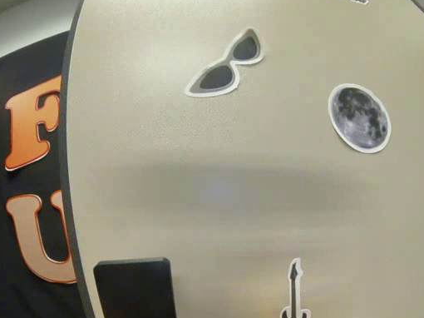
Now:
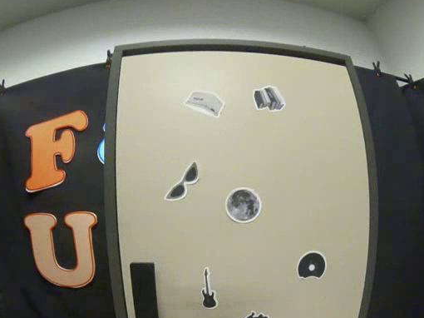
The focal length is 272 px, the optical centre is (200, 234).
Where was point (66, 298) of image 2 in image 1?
[60, 296]
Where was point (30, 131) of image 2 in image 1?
[10, 103]
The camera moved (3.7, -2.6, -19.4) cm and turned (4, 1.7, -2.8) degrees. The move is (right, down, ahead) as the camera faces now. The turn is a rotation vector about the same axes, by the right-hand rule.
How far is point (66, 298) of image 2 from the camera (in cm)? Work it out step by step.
Match in image 1: (60, 296)
Lens distortion: too large to triangulate
Depth by eye: about 93.8 cm
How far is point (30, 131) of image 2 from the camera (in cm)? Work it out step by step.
Match in image 1: (10, 103)
Lens distortion: too large to triangulate
Depth by eye: about 86.6 cm
